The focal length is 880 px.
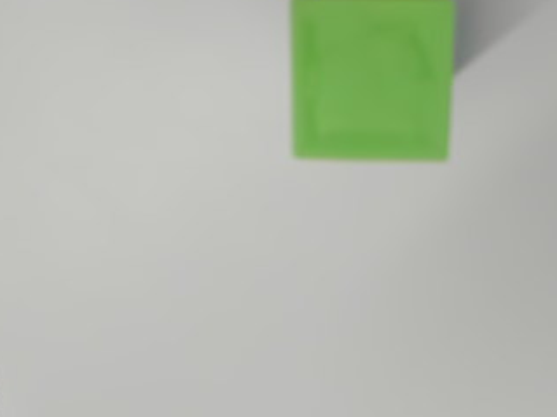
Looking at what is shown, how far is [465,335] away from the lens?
0.43 metres

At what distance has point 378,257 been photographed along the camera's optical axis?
424 mm

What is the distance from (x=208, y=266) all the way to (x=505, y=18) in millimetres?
182

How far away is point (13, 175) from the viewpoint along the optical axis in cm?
42.6

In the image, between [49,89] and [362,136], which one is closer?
[362,136]

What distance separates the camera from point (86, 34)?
15.70 inches

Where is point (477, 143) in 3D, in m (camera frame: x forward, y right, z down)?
(0.399, 0.091, -0.030)

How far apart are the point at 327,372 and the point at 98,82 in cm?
17.9

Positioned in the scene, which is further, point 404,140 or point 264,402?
point 264,402

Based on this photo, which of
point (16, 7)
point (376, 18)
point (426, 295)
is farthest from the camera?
point (426, 295)

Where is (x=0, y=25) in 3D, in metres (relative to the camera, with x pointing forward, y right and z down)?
(0.401, -0.121, -0.081)

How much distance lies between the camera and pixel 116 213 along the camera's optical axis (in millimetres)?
428

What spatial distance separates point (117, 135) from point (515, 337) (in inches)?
8.46

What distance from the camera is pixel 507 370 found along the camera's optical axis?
0.44 metres

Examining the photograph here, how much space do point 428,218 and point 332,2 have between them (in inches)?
6.28

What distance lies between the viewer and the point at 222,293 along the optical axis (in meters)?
0.44

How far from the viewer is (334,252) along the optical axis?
424 mm

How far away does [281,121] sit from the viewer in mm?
404

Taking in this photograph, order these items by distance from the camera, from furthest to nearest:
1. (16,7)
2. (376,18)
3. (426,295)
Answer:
1. (426,295)
2. (16,7)
3. (376,18)

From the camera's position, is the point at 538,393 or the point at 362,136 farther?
the point at 538,393

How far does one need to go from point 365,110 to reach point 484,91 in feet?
0.39

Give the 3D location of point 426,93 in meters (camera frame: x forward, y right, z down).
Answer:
(0.289, 0.049, -0.038)

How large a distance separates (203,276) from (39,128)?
10.3 cm
